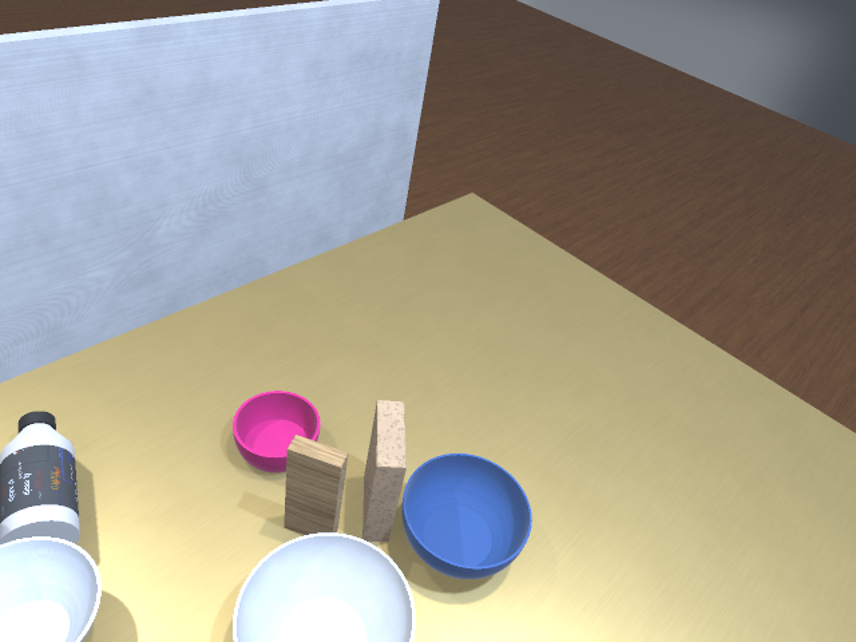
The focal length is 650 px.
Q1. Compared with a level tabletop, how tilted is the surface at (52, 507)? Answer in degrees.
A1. 30°

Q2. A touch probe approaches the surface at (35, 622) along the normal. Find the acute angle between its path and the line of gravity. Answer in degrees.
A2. 0°

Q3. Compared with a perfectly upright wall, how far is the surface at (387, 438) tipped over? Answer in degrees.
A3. 90°

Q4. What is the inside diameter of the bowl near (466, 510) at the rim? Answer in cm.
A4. 11 cm

